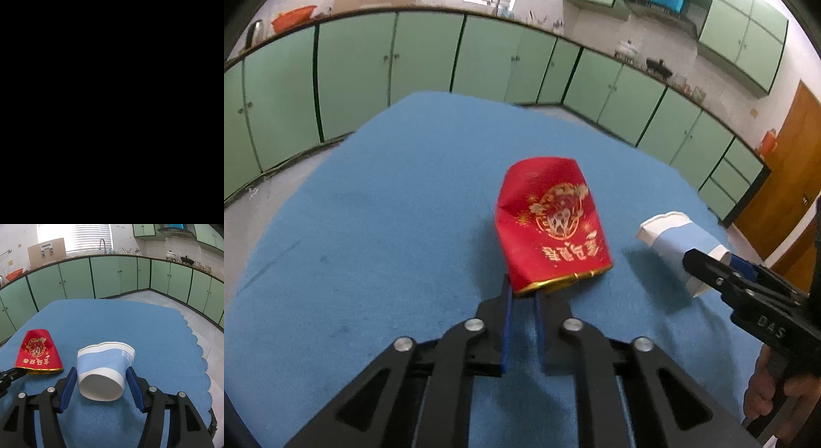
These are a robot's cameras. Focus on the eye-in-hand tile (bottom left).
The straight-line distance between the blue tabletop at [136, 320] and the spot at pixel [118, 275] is 1614 mm.
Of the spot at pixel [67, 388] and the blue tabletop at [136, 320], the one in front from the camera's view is the spot at pixel [67, 388].
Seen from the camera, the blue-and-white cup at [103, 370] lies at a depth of 97 mm.
